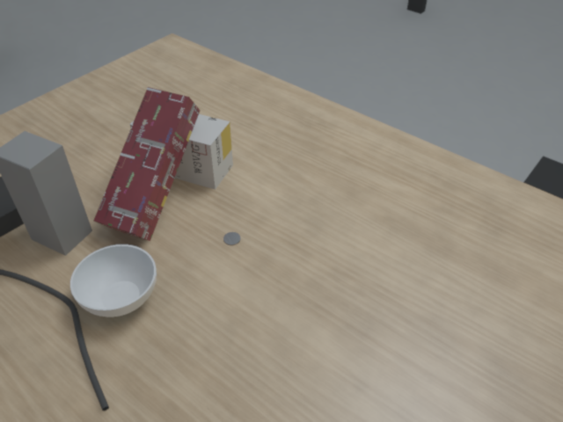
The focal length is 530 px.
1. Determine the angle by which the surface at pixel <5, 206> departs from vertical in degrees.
90
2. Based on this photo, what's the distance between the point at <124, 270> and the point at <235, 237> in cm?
13
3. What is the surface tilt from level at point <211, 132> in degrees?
0
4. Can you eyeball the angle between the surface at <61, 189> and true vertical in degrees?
0
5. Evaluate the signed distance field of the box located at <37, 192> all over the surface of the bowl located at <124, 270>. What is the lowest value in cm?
5
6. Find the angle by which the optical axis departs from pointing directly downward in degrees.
46
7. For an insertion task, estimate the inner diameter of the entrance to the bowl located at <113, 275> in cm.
8
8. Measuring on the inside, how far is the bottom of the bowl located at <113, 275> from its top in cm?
3
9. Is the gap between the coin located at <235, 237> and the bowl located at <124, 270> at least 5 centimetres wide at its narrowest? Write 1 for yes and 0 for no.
1
